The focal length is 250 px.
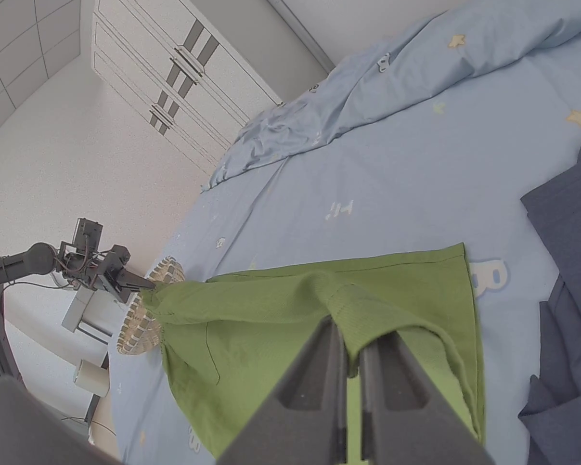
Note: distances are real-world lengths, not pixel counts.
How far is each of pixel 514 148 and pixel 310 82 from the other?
145.0 cm

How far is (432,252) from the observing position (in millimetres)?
207

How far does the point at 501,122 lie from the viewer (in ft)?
0.692

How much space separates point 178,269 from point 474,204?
0.651 m

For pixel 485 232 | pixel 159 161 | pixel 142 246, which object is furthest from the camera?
pixel 142 246

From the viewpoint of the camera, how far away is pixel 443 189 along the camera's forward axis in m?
0.240

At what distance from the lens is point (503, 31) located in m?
0.215

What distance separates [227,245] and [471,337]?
1.798 ft

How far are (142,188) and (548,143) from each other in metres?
3.398

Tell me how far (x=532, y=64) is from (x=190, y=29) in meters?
1.509

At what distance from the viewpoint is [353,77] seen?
52.5cm

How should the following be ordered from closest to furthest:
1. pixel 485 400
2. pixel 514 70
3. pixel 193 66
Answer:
1. pixel 485 400
2. pixel 514 70
3. pixel 193 66

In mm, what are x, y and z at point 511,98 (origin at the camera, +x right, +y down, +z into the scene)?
(284, -168, 211)

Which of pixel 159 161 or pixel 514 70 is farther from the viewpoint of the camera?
pixel 159 161

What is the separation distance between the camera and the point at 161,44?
48.50 inches

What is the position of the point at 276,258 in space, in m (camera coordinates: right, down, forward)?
(-0.024, 0.043, 0.423)

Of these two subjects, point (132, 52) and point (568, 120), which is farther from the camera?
point (132, 52)

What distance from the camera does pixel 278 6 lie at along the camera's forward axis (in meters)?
1.171

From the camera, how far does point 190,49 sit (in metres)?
1.183

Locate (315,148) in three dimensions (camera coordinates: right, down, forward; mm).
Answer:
(56, -204, 583)

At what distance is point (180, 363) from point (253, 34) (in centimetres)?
147.9

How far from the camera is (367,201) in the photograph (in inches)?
12.98

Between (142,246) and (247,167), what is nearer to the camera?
(247,167)
